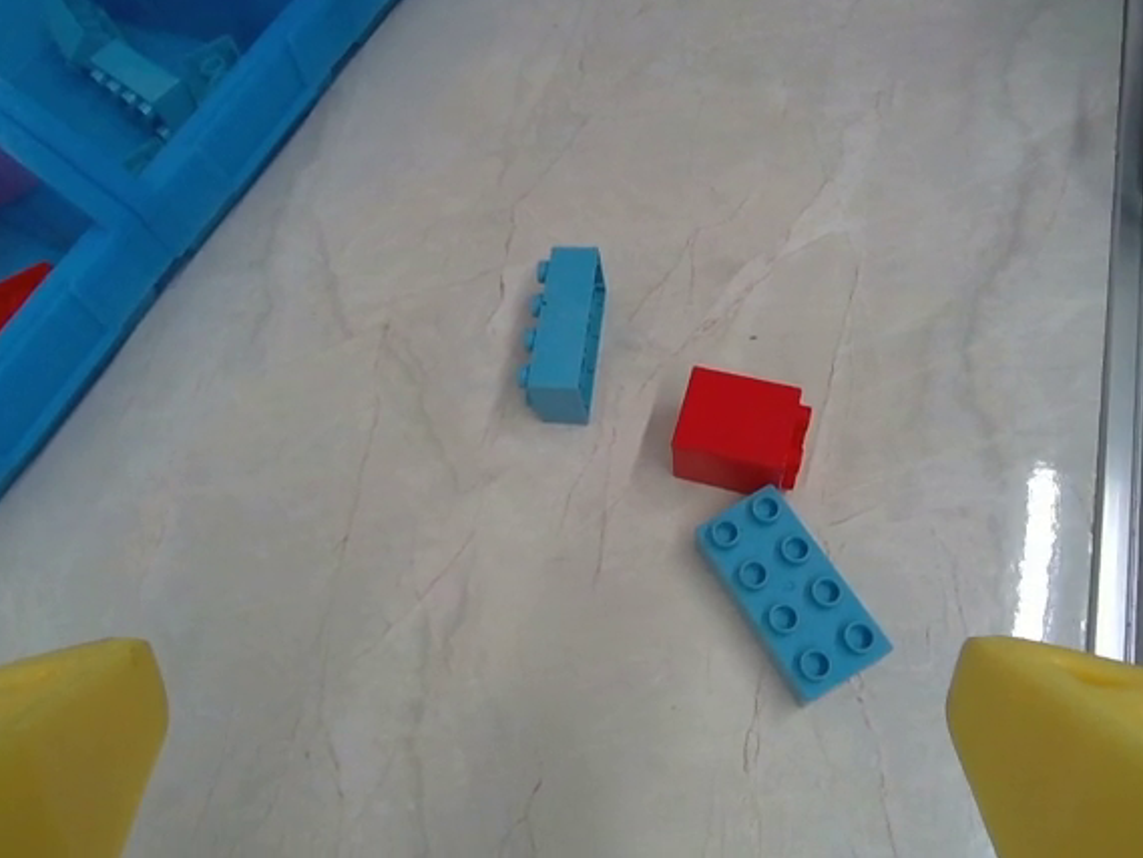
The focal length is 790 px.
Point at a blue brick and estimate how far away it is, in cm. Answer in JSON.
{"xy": [812, 625], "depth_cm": 24.5}
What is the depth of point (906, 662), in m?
0.25
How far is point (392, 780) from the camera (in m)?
0.26
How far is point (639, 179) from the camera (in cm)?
36.5
